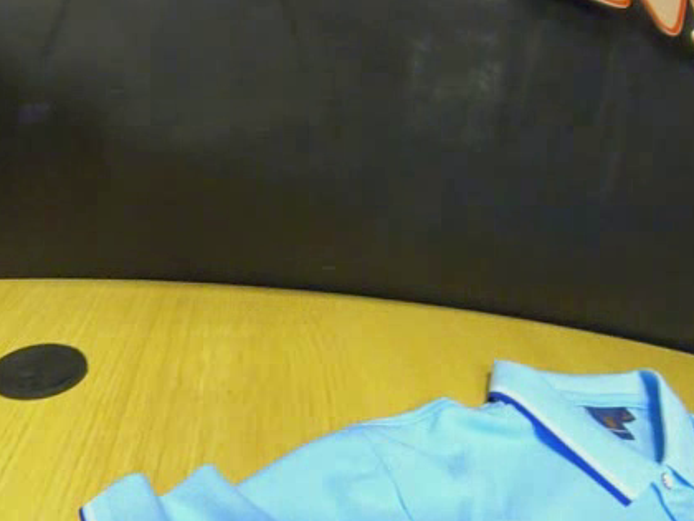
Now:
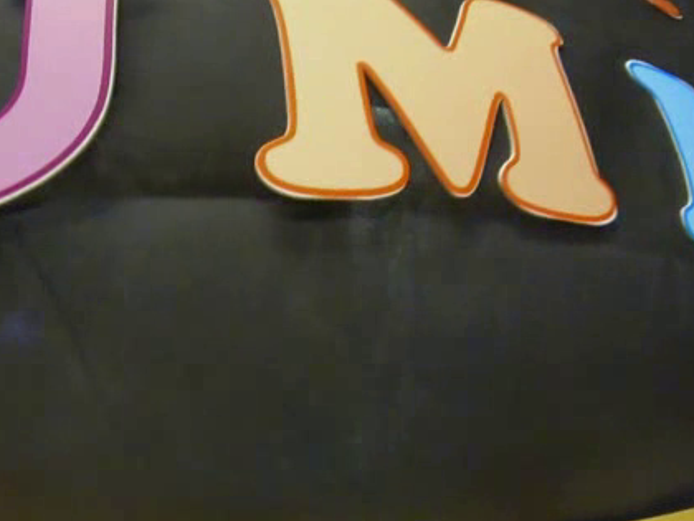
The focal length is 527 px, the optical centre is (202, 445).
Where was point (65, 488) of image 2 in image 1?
[233, 187]
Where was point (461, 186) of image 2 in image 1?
[668, 26]
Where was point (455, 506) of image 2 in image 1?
[617, 302]
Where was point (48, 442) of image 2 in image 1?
[227, 127]
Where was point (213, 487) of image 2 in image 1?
[409, 212]
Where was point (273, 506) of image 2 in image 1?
[463, 250]
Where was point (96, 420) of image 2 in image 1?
[294, 111]
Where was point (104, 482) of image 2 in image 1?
[286, 184]
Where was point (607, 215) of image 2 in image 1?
out of view
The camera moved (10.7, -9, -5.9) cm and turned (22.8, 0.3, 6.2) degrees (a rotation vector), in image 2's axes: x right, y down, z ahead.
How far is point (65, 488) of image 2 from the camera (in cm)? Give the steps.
In image 1: (233, 187)
Lens distortion: too large to triangulate
Depth by eye ~ 38.4 cm
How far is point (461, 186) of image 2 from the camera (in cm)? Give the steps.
In image 1: (668, 26)
Lens distortion: too large to triangulate
Depth by eye ~ 30.8 cm
